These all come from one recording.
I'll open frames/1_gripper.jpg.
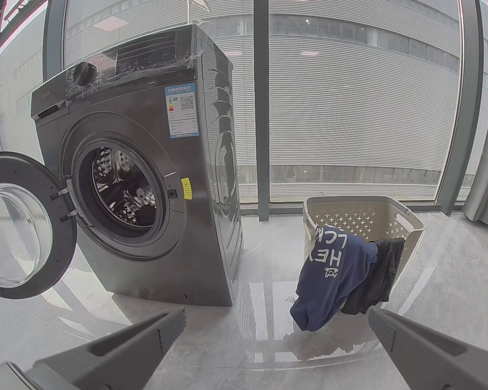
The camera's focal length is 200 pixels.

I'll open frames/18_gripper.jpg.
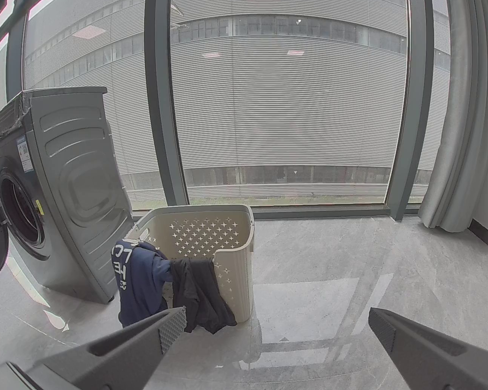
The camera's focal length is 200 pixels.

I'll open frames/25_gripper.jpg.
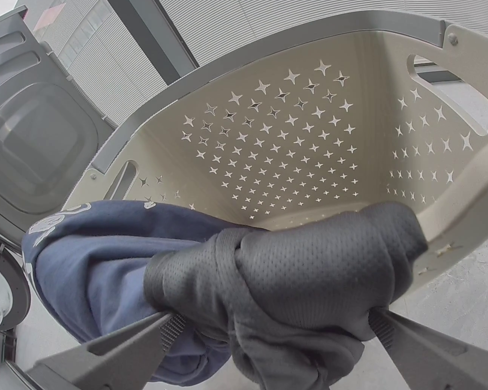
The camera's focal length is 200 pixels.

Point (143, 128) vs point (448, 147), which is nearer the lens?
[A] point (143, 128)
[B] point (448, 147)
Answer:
B
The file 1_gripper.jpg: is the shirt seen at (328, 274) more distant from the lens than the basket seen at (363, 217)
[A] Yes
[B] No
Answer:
B
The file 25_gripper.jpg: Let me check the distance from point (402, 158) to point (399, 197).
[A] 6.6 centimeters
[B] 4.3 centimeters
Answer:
A
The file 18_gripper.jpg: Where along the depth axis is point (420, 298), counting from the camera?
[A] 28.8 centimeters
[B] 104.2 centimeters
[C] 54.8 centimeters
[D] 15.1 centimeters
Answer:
C
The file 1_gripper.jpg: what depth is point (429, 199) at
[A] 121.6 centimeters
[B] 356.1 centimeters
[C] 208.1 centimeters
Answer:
A
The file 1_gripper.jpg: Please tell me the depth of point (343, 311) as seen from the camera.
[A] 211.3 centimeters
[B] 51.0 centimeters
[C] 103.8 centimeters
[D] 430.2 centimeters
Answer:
B
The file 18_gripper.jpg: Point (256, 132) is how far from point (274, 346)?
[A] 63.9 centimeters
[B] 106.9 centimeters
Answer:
B
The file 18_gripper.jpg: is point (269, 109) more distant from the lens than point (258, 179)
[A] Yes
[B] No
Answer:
B
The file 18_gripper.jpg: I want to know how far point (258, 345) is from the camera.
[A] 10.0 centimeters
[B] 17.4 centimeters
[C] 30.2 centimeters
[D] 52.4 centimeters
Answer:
D
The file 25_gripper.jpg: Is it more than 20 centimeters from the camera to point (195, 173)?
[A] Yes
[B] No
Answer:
A
